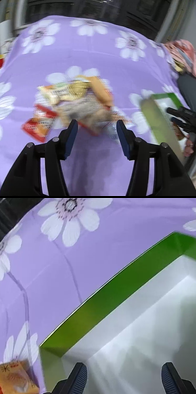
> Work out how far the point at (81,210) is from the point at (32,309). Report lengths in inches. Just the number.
12.5
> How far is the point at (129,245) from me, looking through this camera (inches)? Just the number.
12.7
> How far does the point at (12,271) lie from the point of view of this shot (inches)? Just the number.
19.5
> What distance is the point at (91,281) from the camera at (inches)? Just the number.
12.4
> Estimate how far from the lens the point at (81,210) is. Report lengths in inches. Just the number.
17.6
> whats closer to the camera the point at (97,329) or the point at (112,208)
point at (97,329)
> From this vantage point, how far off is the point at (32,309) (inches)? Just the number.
15.7
